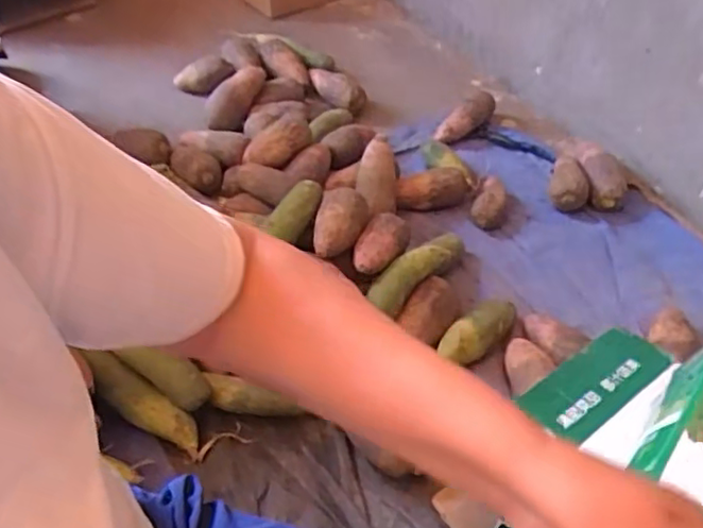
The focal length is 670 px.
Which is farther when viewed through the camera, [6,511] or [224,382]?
[224,382]

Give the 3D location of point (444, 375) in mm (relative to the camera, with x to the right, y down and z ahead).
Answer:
(48, 57, 345)

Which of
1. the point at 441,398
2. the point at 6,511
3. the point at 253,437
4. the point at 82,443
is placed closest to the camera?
the point at 6,511

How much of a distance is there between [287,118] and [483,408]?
107.2 cm

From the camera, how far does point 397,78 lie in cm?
178.7

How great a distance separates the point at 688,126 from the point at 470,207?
44.0cm

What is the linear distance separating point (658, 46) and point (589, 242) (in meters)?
0.388

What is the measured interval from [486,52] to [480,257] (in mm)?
722

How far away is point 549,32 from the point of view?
161.7 cm

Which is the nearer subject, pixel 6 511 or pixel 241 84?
pixel 6 511

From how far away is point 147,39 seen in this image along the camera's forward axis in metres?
1.677

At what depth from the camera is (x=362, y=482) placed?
2.934 ft

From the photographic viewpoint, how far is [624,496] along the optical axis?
30.0 centimetres

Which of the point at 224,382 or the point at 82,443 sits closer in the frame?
the point at 82,443

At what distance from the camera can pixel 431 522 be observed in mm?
861

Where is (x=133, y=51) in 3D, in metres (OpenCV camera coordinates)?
(-0.524, -0.510, 1.625)

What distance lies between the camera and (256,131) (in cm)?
129.1

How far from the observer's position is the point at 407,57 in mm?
1782

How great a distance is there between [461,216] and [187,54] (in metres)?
0.731

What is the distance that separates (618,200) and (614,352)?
1.533 feet

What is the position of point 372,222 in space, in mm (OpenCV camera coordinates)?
(33, -66, 1072)

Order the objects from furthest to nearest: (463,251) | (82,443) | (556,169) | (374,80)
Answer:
1. (374,80)
2. (556,169)
3. (463,251)
4. (82,443)

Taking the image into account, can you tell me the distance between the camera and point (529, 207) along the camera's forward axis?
4.355 ft
